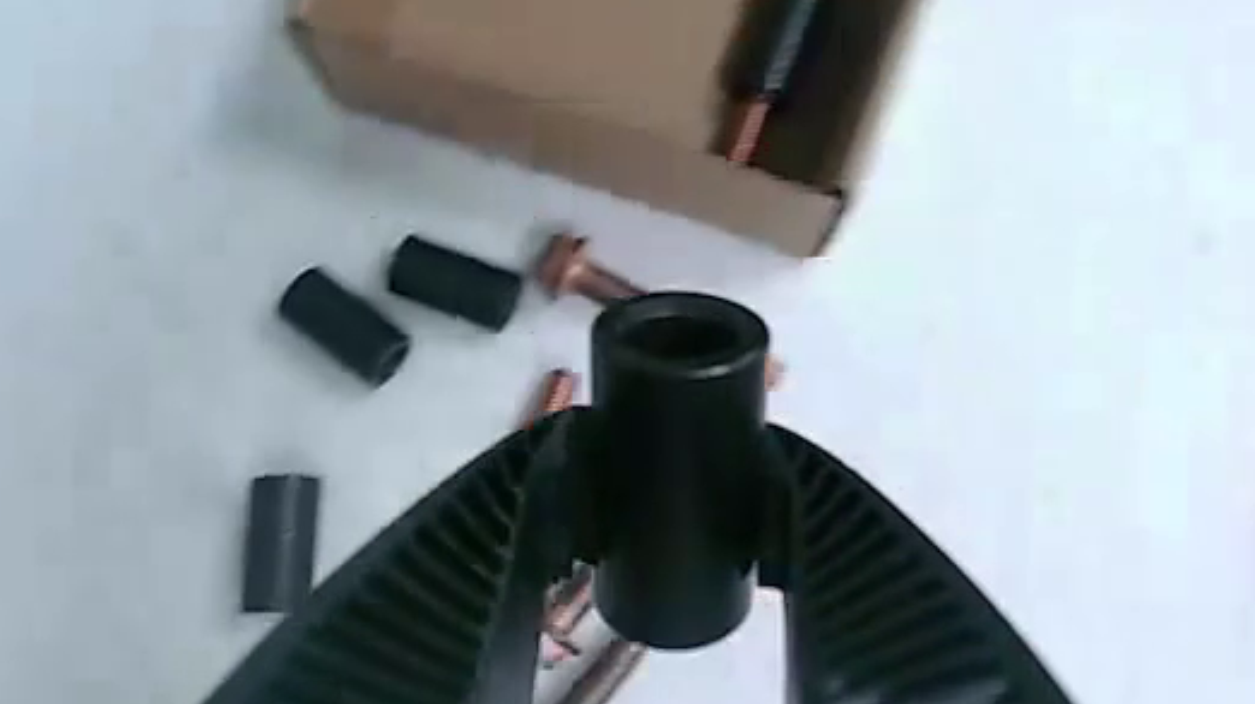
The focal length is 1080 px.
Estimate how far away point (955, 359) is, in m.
0.305
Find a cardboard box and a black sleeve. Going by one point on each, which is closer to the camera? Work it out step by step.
Cardboard box: pixel (571, 118), depth: about 27.2 cm
Black sleeve: pixel (686, 484), depth: about 12.3 cm
Compare the depths: 12.3 < 27.2
Closer to the camera: black sleeve
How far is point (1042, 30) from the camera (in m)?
0.328
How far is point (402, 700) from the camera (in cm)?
8.7
